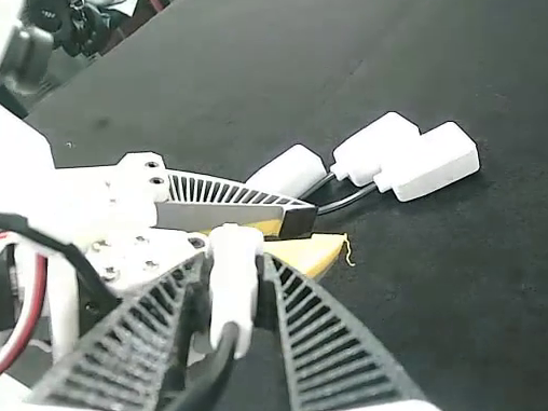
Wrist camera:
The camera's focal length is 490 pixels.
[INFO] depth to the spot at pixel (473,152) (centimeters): 26.1
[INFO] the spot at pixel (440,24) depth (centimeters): 36.1
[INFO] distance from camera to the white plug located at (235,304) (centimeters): 11.5
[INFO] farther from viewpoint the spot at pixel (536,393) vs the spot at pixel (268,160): spot at pixel (268,160)
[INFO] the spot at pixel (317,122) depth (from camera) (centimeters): 34.9
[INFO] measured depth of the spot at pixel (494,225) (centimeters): 24.1
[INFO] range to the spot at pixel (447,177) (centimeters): 26.6
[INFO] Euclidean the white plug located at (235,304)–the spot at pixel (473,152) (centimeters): 19.4
